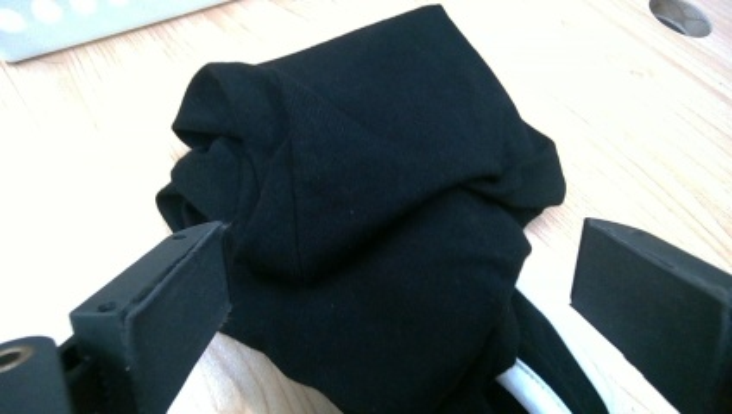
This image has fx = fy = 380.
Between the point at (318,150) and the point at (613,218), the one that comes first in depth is the point at (318,150).
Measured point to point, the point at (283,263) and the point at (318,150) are 0.04 meters apart.
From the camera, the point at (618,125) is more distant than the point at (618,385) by 0.07 meters.
